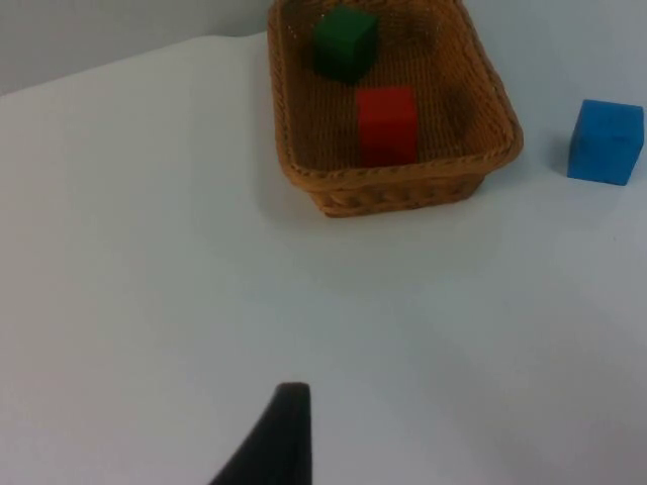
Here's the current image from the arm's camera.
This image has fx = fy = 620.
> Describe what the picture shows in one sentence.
A brown woven basket holding a green cube and a red cube sits on a white surface, with a blue cube to its right and a dark object at the bottom edge.
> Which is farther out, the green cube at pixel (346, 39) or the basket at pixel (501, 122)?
green cube
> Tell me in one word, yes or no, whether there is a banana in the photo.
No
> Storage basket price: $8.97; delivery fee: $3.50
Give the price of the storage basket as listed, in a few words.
$8.97
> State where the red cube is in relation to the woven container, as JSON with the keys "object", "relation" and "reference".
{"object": "red cube", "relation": "in", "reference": "basket"}
